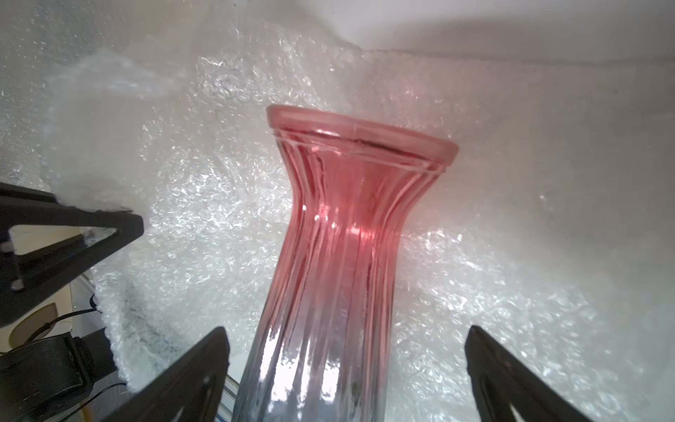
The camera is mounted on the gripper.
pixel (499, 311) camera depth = 15.0 cm
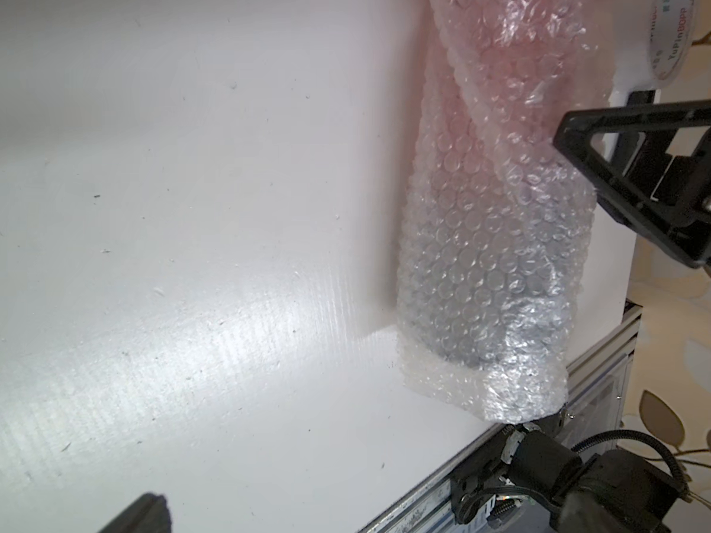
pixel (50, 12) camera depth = 15.6 cm
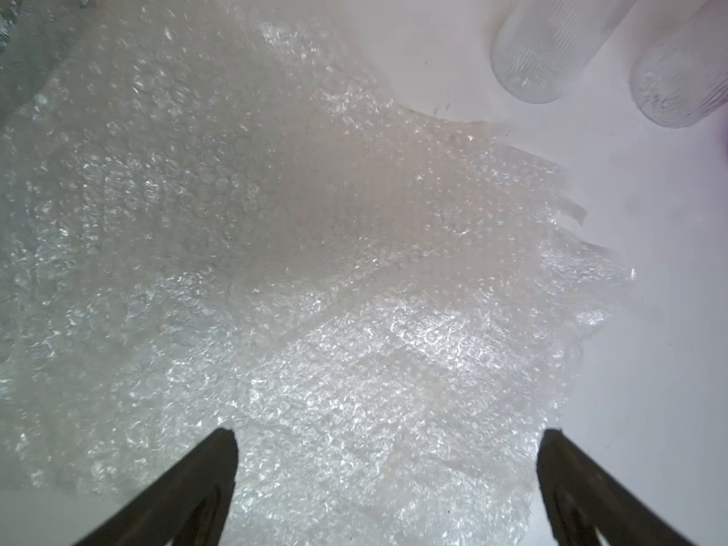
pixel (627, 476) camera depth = 25.1 cm
